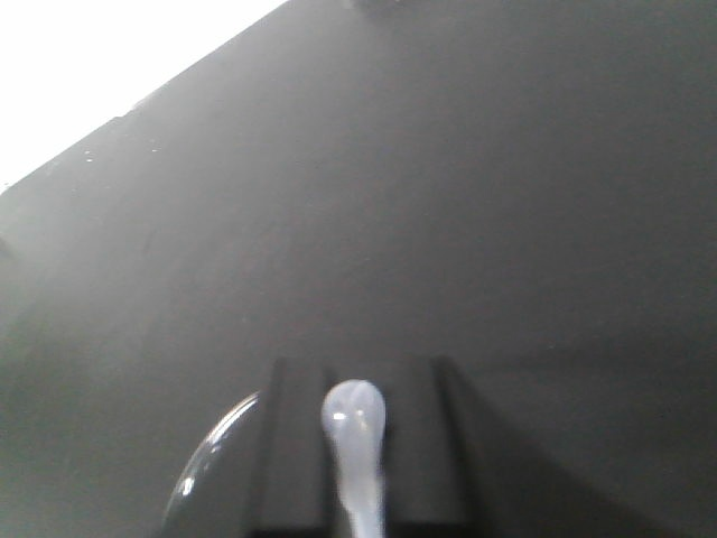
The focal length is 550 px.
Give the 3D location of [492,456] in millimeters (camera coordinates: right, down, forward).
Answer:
(18, 28, 76)

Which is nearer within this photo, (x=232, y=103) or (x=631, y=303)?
(x=631, y=303)

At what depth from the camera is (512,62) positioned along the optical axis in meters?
0.339

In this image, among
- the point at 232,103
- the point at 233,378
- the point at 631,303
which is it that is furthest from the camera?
the point at 232,103

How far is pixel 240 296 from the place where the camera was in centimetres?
38.0

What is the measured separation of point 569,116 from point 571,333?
0.124 metres

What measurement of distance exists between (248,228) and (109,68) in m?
0.513

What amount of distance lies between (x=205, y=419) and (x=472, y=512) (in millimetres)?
283

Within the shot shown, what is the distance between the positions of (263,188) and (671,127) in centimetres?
29.4

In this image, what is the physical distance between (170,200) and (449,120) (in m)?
0.317

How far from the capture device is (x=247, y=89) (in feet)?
1.978

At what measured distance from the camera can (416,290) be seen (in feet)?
0.922

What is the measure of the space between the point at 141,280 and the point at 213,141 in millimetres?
172

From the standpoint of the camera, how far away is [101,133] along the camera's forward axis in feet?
2.721

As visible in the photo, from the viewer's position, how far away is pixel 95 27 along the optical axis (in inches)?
29.18

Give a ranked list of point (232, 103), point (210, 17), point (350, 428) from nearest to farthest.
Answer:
point (350, 428), point (232, 103), point (210, 17)

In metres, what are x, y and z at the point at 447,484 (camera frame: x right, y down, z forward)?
(0.012, 0.031, 0.074)

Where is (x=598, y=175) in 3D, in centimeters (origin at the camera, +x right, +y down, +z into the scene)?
(11.0, -3.5, 25.4)

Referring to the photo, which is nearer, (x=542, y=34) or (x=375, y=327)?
(x=375, y=327)

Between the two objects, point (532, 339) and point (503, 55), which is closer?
point (532, 339)

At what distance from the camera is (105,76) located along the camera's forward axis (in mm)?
794

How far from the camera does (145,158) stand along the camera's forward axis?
66.8 cm

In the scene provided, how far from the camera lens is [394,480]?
79mm
